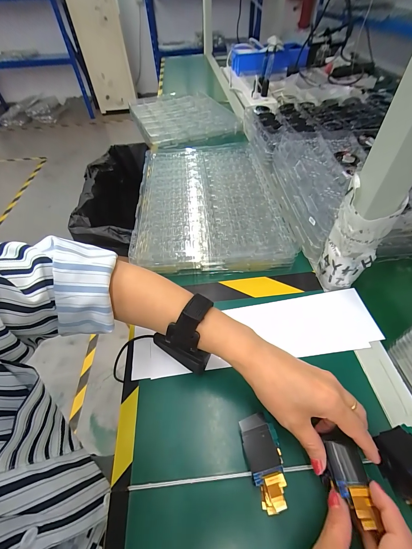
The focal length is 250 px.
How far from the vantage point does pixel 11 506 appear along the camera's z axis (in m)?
0.179

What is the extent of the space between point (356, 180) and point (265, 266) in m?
0.172

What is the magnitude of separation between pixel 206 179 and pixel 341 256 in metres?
0.328

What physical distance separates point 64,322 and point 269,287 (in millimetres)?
287

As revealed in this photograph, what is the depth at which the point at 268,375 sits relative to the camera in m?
0.232

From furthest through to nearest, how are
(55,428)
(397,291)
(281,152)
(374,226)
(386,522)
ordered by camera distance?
(281,152) > (397,291) > (374,226) > (55,428) > (386,522)

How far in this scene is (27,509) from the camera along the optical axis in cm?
18.9

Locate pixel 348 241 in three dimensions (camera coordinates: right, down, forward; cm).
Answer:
(18.0, -4.2, 31.5)

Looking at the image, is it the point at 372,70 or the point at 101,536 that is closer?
the point at 101,536

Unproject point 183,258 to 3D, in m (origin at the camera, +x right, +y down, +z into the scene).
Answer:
(-0.036, -0.025, 0.386)

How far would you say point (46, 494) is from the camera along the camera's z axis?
0.204 metres

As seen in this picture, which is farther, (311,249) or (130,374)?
(311,249)

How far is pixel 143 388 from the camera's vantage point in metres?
0.309

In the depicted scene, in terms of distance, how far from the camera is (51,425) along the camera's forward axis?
0.241 meters

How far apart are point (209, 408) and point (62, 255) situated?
0.763ft

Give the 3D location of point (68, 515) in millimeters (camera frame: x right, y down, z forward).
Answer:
(-122, 213, 219)

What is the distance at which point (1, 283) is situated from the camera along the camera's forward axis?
192 mm

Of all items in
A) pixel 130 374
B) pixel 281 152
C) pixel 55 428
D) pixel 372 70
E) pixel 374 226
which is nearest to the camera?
pixel 55 428

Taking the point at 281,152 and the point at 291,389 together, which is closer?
the point at 291,389

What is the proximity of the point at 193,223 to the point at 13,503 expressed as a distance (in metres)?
0.382

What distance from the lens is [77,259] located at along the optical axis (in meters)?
0.241

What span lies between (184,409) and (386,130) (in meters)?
0.371

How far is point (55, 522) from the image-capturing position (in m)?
0.211
